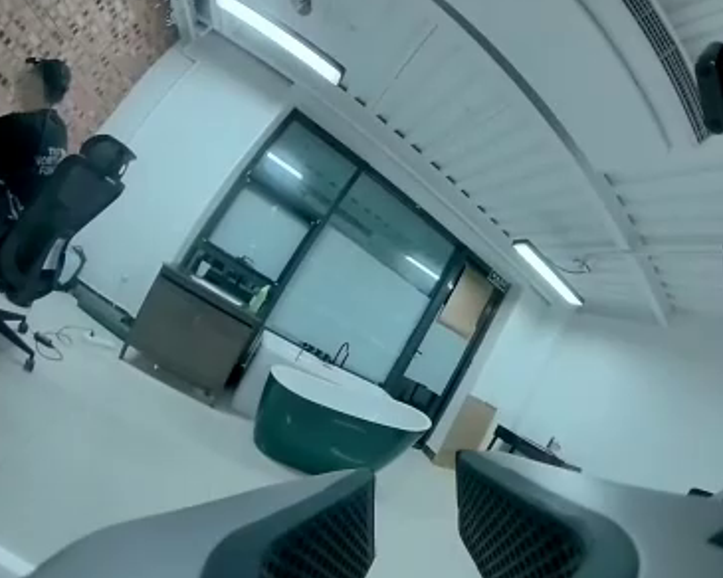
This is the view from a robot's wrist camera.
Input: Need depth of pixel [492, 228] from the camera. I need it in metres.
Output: 3.302 metres.
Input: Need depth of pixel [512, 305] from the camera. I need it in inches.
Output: Close to 144.1 inches.
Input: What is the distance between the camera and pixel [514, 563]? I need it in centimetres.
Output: It's 6.4 centimetres away.
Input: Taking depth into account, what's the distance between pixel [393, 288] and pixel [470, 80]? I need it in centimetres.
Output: I'd say 225.9 centimetres.
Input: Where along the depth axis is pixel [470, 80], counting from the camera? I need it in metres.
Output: 1.801 metres from the camera.
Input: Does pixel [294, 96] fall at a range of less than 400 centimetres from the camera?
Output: Yes.
